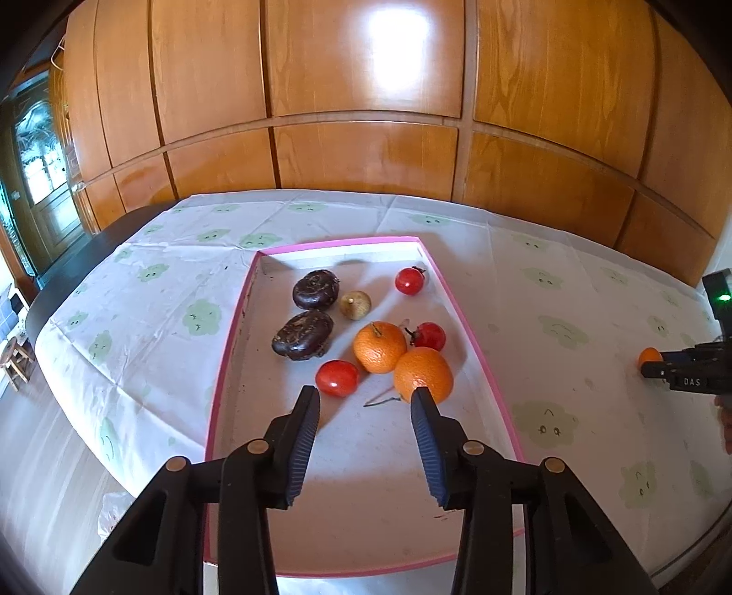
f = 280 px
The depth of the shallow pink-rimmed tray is 14.2 cm.
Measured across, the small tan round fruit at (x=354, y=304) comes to 2.7 cm.
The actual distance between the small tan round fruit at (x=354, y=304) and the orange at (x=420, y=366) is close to 9.0 cm.
